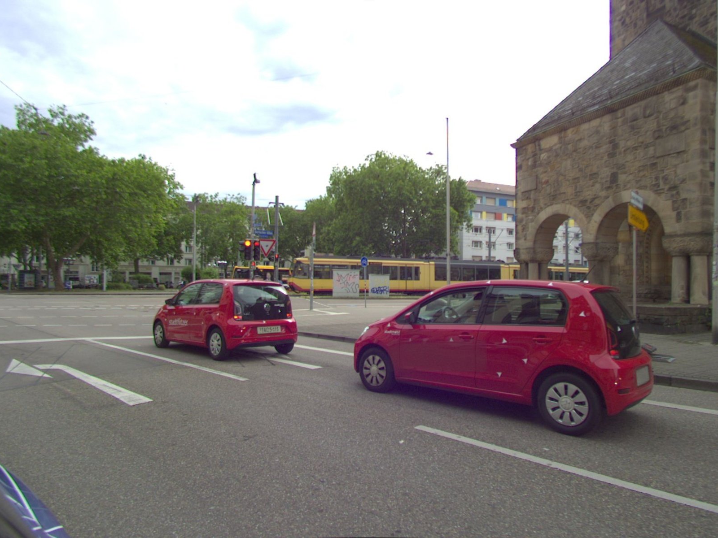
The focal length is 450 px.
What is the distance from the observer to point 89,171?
5185 cm

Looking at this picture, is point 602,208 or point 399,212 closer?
point 602,208

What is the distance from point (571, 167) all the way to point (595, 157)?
3.27 ft

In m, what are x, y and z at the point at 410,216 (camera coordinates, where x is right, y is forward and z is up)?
(8.56, 72.93, 8.34)

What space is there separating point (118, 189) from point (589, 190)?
50347 millimetres

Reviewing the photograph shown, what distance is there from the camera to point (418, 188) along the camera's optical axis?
64212 millimetres

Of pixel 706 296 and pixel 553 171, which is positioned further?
pixel 553 171

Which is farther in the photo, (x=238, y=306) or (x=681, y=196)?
(x=681, y=196)

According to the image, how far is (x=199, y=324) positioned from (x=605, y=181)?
41.6 feet

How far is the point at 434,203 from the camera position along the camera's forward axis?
211 ft

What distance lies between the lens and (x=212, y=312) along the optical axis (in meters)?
8.10

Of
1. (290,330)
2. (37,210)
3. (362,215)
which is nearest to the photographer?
(290,330)

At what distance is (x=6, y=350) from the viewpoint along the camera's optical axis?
9095 mm

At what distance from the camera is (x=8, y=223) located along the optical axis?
45.6 metres

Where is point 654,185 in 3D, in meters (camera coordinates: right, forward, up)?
(8.46, 12.52, 2.31)

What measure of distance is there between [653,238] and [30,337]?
21369 mm

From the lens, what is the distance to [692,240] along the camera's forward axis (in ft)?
37.6

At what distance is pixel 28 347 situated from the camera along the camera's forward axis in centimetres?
941

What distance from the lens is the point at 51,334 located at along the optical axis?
11846 millimetres

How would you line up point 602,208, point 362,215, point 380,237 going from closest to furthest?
point 602,208, point 362,215, point 380,237

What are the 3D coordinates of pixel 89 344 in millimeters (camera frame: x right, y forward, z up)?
(-5736, 9722, -1563)

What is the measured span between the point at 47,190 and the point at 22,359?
5277 cm

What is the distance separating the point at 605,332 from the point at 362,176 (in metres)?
60.5
